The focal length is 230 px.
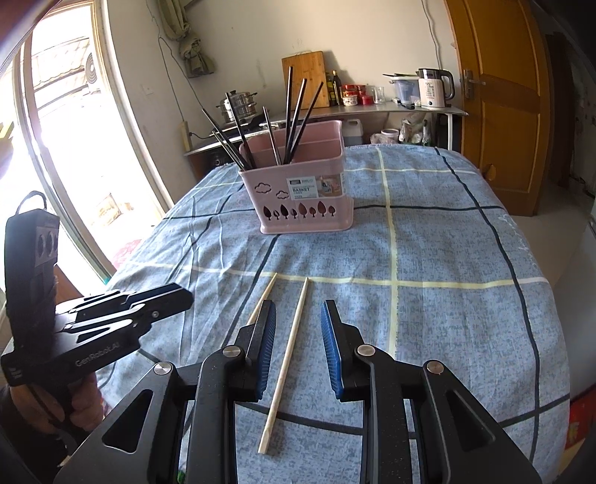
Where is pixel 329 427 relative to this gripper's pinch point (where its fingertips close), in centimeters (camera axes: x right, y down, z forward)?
(2.6, 10.6, 1.2)

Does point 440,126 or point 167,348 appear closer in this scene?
point 167,348

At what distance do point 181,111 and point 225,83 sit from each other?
17.32 inches

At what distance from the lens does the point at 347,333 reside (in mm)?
91

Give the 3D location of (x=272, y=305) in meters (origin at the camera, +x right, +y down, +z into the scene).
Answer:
(-0.012, 0.028, 0.115)

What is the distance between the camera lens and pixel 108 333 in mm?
94

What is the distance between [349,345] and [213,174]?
28.56 inches

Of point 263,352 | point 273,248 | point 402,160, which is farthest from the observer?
point 402,160

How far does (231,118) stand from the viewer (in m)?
1.321

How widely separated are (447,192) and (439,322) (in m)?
0.263

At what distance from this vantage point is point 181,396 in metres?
0.062

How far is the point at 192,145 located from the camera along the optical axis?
4.711 ft

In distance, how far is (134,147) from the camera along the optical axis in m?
1.100

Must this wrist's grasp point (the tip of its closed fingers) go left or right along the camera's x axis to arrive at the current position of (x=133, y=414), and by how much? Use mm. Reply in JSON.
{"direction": "left", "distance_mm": 52}

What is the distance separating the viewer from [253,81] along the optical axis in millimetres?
1389

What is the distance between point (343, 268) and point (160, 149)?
153.4cm

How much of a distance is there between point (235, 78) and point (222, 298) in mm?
1833

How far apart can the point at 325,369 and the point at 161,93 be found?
177.1cm

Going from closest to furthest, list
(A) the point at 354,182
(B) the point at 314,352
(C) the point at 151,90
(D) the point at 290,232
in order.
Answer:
(B) the point at 314,352 < (D) the point at 290,232 < (A) the point at 354,182 < (C) the point at 151,90

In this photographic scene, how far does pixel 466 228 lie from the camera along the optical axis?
0.257 meters

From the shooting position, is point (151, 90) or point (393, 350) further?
point (151, 90)

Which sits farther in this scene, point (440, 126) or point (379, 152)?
point (440, 126)

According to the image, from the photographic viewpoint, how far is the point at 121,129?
1008mm

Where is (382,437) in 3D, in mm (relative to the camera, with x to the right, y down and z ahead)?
(21, 47, 40)

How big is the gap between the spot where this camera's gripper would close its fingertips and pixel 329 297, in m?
0.119

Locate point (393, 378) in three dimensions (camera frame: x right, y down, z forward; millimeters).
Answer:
(31, 42, 61)

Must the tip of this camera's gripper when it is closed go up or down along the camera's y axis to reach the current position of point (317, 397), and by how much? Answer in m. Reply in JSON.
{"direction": "down", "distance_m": 0.088}
